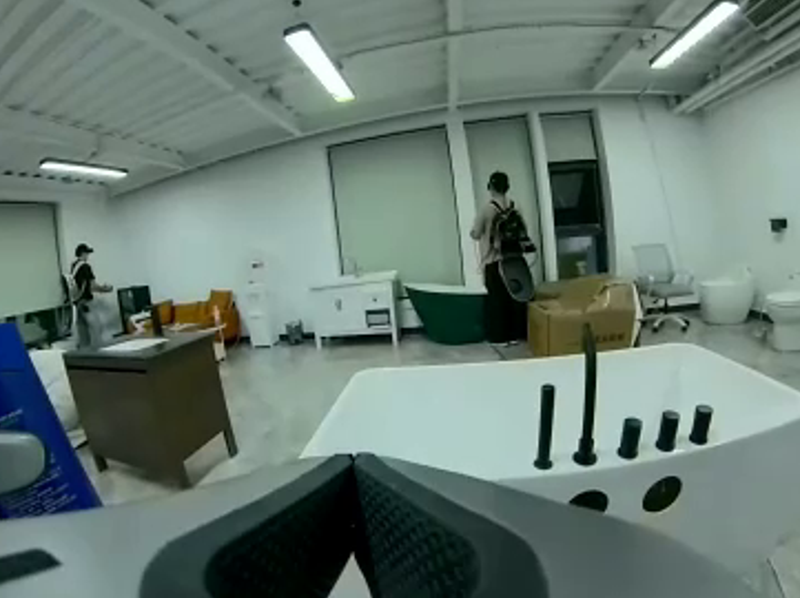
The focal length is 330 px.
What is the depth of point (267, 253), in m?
4.495
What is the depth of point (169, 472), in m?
1.373
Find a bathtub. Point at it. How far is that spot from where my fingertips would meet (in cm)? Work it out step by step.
Where the fingertips would meet: pixel (339, 454), depth ≈ 10.7 cm
Bathtub: pixel (453, 311), depth ≈ 331.7 cm
Forward = object depth - fingertip depth = 331.7 - 10.7 = 321.0 cm
Right of the fingertips ≈ 95.3 cm
Down from the fingertips ≈ 8.9 cm
Distance = sqrt(forward^2 + right^2 + down^2) = sqrt(321.0^2 + 95.3^2 + 8.9^2) = 335.0 cm
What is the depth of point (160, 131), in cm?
342.1
